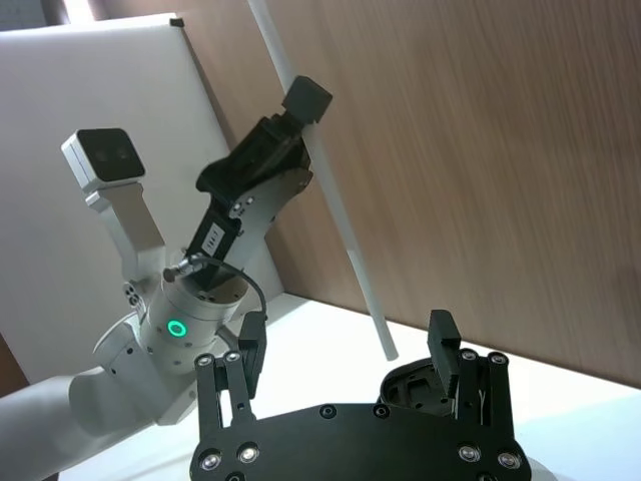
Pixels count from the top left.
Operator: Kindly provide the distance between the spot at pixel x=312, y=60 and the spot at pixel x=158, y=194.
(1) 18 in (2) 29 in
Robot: (1) 18 in
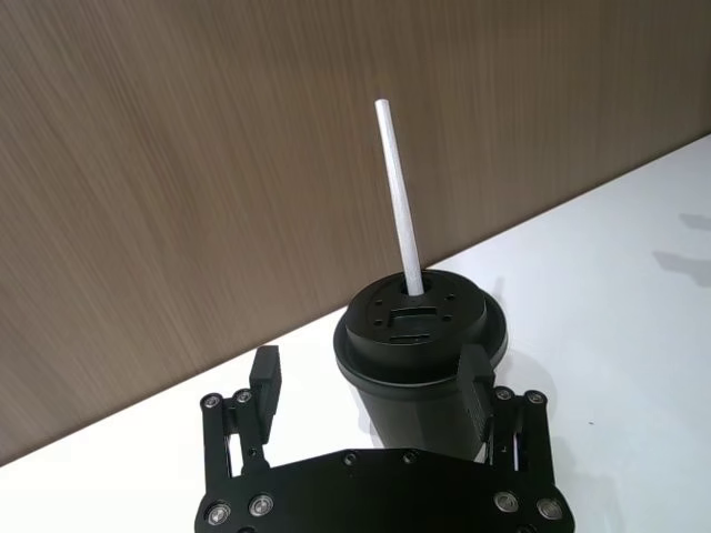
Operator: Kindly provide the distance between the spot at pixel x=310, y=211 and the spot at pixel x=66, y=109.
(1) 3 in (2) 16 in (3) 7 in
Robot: (3) 7 in
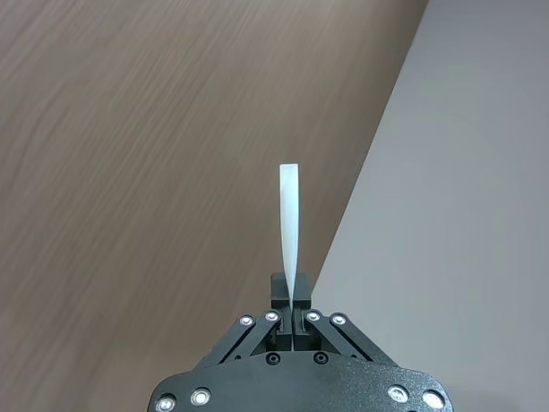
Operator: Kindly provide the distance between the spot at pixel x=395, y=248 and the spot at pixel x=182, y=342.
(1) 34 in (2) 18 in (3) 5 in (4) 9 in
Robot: (2) 18 in
